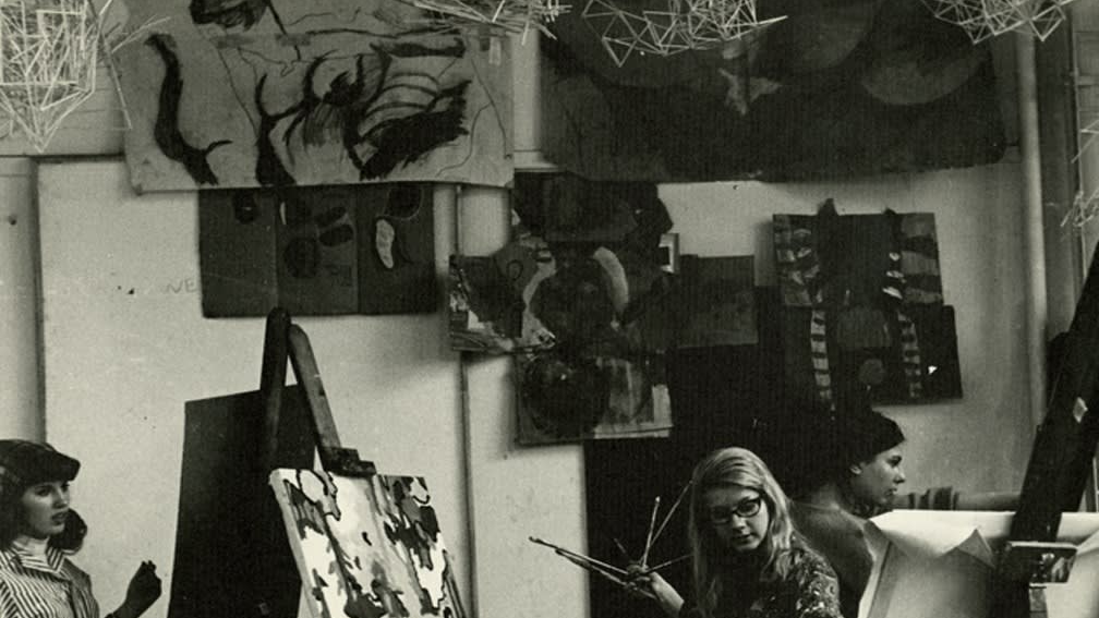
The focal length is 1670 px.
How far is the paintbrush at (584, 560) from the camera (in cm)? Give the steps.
Opposite edges: (528, 541), (629, 580)
Real size across the line of sight ≈ 27.7 cm
Size in pixels = √((629 - 528)² + (580 - 541)²) = 108 px
Distance from the camera = focal length · real size / size in pixels = 1670 · 27.7 / 108 = 428.3 cm
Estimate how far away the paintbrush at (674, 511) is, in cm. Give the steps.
Opposite edges: (690, 483), (654, 541)
Real size across the line of sight ≈ 17.6 cm
Size in pixels = √((690 - 654)² + (541 - 483)²) = 68 px
Distance from the camera = focal length · real size / size in pixels = 1670 · 17.6 / 68 = 432.2 cm
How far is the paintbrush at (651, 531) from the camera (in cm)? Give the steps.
Opposite edges: (660, 497), (644, 566)
Real size across the line of sight ≈ 18.2 cm
Size in pixels = √((660 - 644)² + (566 - 497)²) = 71 px
Distance from the camera = focal length · real size / size in pixels = 1670 · 18.2 / 71 = 428.1 cm
